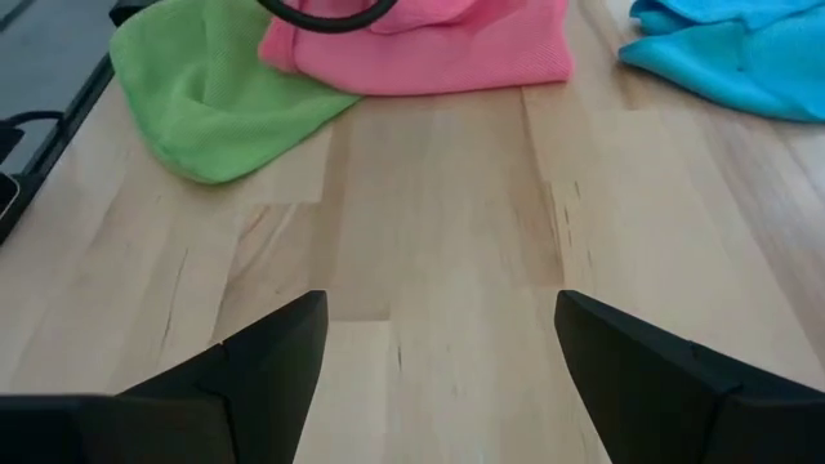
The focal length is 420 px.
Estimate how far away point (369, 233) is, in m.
0.25
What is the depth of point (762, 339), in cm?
20.0
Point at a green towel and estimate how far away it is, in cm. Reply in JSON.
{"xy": [224, 111], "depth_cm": 29.2}
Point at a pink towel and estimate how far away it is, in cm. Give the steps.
Position in the image: (445, 45)
Opposite edges: (259, 47), (566, 47)
Size in the image = 566 − 259 = 307 px
Real size ≈ 22.2 cm
Distance = focal length × real size ÷ size in the image = 420 × 22.2 ÷ 307 = 30.4 cm
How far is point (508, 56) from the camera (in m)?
0.31
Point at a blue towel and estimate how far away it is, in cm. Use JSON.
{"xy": [735, 49], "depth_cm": 29.7}
